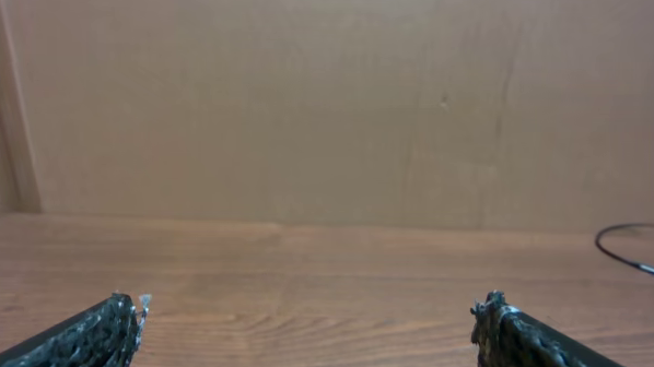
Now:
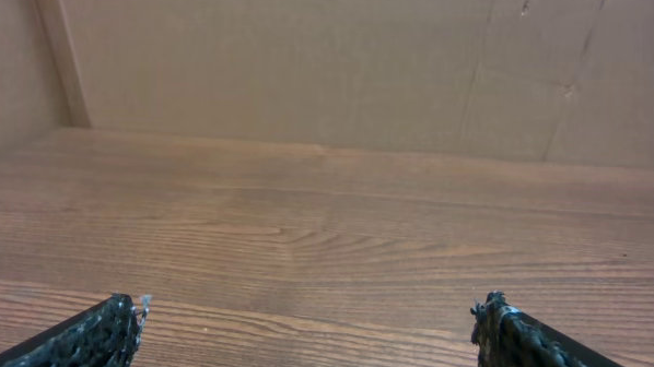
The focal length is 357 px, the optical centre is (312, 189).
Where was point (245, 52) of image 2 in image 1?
[202, 140]
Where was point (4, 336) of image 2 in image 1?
out of view
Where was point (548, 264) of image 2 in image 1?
hidden
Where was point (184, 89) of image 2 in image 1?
[141, 173]
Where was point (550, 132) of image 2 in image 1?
[481, 204]
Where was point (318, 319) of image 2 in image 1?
out of view
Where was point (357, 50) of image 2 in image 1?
[305, 137]
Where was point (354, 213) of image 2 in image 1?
[308, 293]
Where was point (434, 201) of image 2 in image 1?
[383, 276]
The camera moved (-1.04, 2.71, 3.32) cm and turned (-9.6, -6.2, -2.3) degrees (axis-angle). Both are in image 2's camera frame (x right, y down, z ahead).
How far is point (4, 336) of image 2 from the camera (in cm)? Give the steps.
Match in image 1: out of view, so can't triangulate
Depth by eye ≈ 27.8 cm
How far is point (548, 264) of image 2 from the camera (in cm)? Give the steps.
Match in image 1: hidden, so can't triangulate
Depth by eye ≈ 36.6 cm
